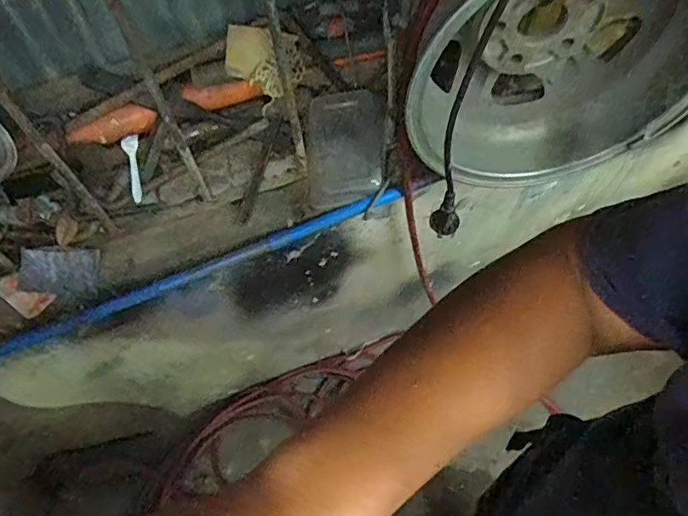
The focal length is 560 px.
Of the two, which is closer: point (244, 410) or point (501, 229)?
point (501, 229)

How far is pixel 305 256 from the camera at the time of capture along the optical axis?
0.988 m

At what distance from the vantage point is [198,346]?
1173 mm

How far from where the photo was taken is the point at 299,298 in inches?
44.61

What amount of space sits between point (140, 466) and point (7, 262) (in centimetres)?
78.9

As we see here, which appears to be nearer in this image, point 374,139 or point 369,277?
point 374,139

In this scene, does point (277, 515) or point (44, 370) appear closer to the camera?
point (277, 515)

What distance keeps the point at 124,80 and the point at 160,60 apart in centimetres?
6.6

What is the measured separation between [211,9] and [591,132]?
1.960ft

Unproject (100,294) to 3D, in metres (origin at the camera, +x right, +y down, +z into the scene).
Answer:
(-0.361, 0.054, 0.830)

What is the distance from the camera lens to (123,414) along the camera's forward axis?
4.422 feet

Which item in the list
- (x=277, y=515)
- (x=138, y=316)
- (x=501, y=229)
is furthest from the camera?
(x=501, y=229)

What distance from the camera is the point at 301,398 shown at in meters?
1.458

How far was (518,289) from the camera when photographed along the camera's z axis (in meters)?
0.331

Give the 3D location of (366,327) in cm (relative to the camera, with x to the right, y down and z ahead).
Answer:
(5.8, 17.8, 143.7)

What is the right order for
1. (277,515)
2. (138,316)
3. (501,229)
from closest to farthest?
1. (277,515)
2. (138,316)
3. (501,229)

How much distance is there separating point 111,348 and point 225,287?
9.08 inches

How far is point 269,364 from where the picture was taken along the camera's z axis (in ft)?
4.565

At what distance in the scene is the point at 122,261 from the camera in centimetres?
84.5

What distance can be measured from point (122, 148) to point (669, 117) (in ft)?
2.607

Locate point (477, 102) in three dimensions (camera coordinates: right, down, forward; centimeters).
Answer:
(18.9, -22.1, 79.7)

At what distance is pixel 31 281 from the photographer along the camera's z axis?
812 mm

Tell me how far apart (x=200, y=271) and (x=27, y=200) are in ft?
0.872
